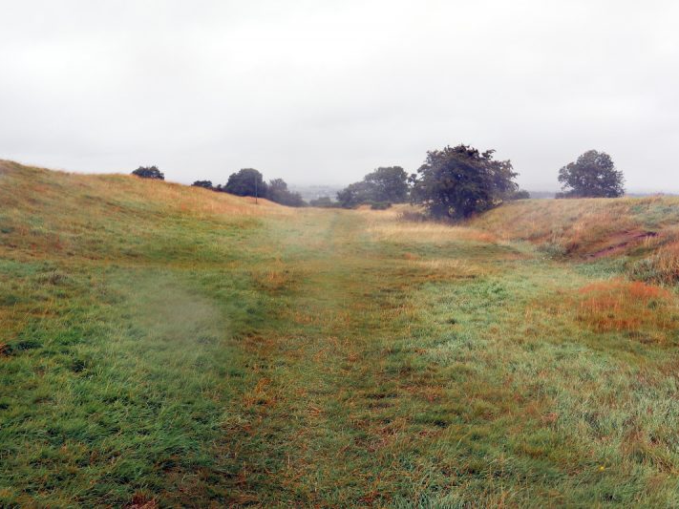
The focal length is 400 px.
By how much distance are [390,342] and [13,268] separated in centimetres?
939

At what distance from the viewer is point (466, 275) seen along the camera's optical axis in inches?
605

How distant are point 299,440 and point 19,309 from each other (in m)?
6.28

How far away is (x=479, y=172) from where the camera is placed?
4051 centimetres

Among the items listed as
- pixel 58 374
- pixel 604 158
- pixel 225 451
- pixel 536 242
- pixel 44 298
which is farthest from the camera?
pixel 604 158

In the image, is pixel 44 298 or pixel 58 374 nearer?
pixel 58 374

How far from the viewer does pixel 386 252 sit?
2157 cm

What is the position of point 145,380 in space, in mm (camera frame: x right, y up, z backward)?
(-2866, -1865, -5872)

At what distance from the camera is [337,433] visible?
16.7ft

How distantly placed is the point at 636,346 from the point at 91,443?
9.29 m

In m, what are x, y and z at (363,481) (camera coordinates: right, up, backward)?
(0.25, -2.38, -4.19)

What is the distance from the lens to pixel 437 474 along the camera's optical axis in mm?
4267

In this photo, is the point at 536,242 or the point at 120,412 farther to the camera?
the point at 536,242

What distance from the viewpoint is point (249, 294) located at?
11194 millimetres

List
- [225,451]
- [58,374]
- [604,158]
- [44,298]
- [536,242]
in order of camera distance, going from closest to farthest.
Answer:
1. [225,451]
2. [58,374]
3. [44,298]
4. [536,242]
5. [604,158]

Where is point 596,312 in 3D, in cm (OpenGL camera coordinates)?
(628, -143, -987)

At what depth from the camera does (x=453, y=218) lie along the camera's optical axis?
4185 cm

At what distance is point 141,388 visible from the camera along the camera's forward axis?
5627 mm

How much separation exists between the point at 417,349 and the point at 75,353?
600cm

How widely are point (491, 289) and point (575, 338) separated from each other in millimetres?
4400

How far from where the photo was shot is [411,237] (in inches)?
1040

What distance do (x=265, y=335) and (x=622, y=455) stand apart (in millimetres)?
6233

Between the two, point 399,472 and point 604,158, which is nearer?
point 399,472
